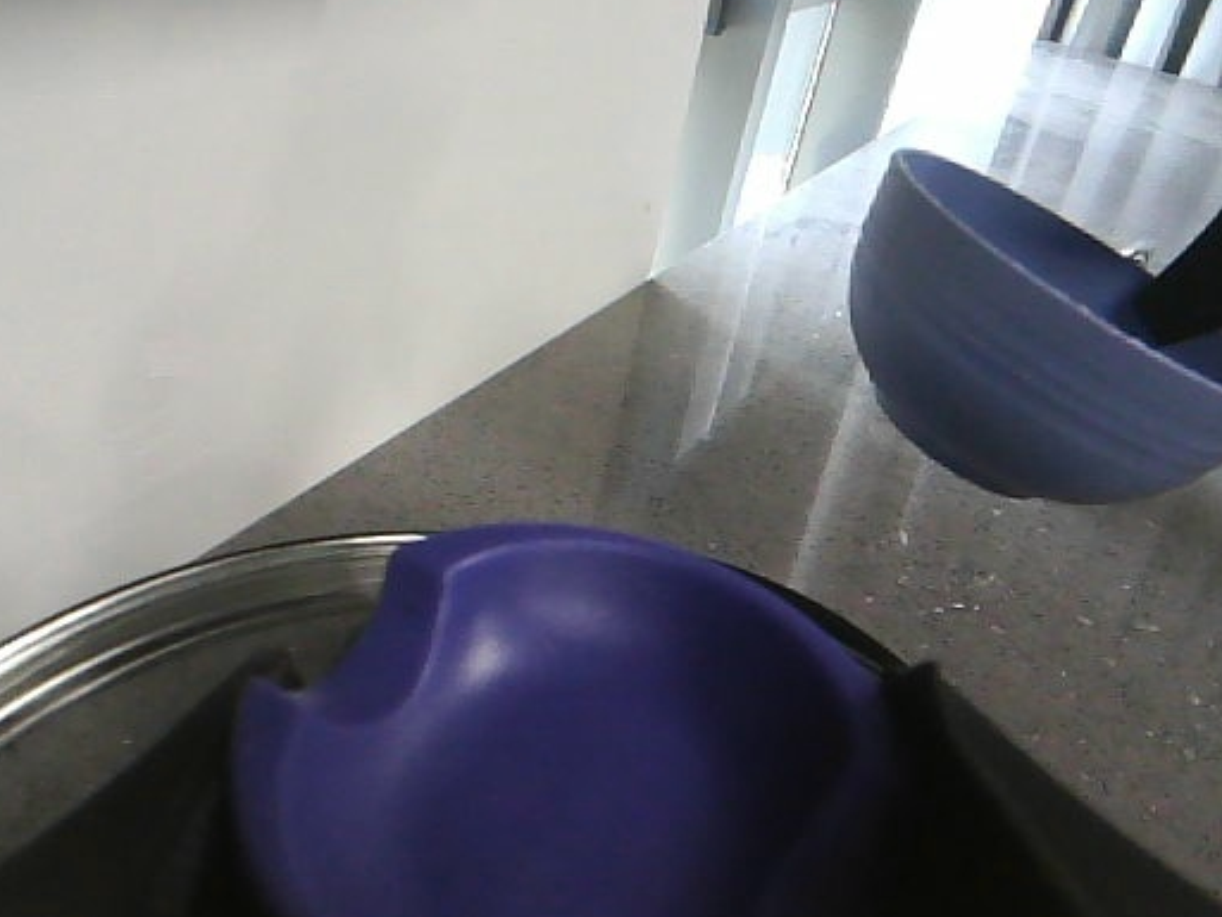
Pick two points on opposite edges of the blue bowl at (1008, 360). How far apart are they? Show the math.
Real size ≈ 12.1 cm
Edge pixels: (856, 255), (1213, 467)
Size in pixels = √((1213 - 856)² + (467 - 255)²) = 415 px
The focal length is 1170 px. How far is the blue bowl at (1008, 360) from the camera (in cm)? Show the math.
Distance from the camera = focal length · real size / size in pixels = 1170 · 12.1 / 415 = 34.1 cm
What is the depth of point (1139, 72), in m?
2.133
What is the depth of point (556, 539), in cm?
12.4
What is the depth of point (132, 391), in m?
0.436
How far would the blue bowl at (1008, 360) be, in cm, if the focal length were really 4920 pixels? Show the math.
Distance from the camera = focal length · real size / size in pixels = 4920 · 12.1 / 415 = 143.5 cm
